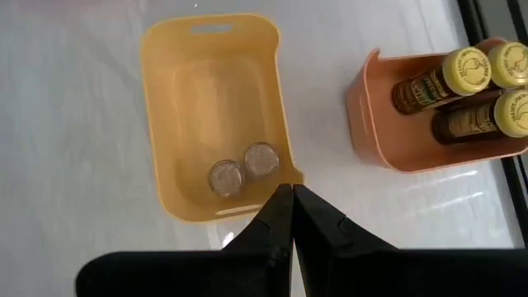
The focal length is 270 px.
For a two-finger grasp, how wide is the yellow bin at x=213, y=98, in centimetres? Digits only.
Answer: 14.4
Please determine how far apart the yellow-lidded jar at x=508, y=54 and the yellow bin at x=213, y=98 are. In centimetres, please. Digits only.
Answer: 33.3
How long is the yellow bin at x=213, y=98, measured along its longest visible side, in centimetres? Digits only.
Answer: 20.6
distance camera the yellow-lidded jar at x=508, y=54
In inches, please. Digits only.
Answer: 11.1
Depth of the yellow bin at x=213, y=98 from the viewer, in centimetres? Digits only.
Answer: 34.2
